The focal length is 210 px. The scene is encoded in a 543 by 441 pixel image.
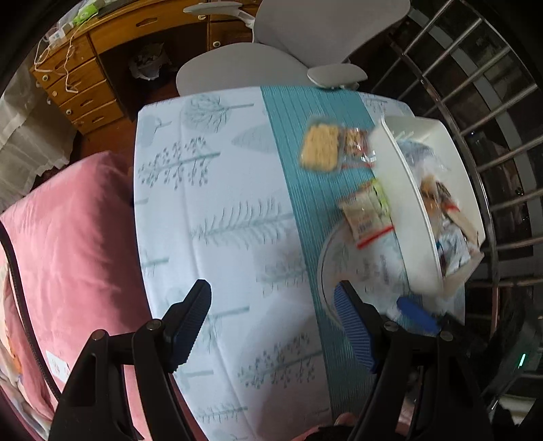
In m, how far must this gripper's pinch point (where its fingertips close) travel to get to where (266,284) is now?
0.15

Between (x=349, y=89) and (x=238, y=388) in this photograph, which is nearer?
(x=238, y=388)

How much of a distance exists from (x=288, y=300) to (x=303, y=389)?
6.14 inches

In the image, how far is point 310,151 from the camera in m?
0.29

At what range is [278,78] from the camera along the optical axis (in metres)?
0.58

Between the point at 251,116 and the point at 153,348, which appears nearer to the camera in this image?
the point at 153,348

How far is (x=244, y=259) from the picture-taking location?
27.9cm

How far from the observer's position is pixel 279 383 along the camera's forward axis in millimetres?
254

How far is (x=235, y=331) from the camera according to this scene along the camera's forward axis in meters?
0.26

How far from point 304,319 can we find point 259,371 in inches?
4.07

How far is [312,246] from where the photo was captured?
0.30 meters

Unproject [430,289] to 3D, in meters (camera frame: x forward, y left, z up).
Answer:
(0.260, -0.263, -0.098)

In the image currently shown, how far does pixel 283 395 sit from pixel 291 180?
337mm

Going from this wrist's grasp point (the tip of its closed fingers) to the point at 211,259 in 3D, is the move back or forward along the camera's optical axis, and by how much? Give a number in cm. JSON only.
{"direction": "forward", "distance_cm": 14.1}

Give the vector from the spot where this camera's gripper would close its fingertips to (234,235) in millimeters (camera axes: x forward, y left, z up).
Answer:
(152, 48, 28)

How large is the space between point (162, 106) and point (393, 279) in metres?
0.52

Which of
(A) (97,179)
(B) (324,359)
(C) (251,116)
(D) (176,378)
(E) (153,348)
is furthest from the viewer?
(A) (97,179)

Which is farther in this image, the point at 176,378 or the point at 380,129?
the point at 380,129

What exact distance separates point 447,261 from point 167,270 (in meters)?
0.49

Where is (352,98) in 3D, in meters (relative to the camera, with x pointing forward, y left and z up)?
(0.375, -0.183, 0.294)

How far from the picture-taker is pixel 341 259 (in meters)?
0.30

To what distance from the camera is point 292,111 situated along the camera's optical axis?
0.34 m

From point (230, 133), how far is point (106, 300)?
1.441 feet

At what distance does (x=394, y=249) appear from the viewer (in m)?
0.32

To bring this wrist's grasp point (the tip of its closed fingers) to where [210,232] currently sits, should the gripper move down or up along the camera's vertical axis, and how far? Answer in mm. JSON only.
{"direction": "up", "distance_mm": 32}

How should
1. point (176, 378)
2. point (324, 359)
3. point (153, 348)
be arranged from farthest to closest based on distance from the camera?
point (324, 359) > point (176, 378) > point (153, 348)

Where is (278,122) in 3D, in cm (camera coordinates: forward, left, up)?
(32.7, -1.5, 18.6)
